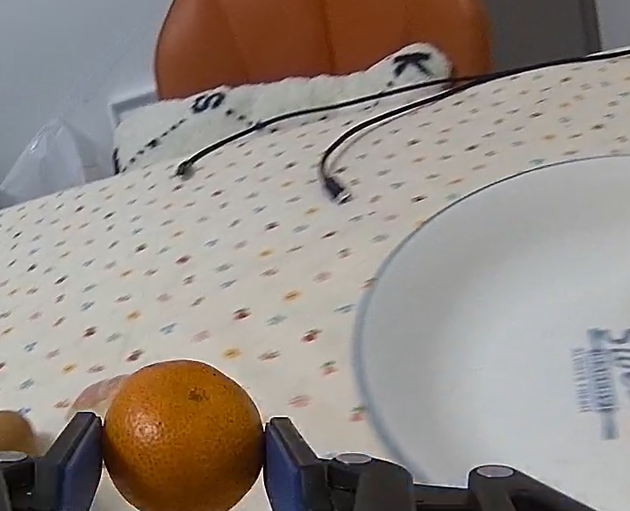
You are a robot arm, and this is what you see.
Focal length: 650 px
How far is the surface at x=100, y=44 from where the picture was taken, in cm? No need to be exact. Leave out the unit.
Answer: 166
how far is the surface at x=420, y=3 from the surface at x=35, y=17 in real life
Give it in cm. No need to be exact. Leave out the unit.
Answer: 127
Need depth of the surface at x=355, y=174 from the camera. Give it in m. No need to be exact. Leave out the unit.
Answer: 0.43
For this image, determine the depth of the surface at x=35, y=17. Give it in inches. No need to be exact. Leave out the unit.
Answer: 63
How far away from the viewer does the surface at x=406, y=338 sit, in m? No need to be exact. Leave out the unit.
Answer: 0.23
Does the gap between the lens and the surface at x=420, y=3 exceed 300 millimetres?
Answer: Yes.
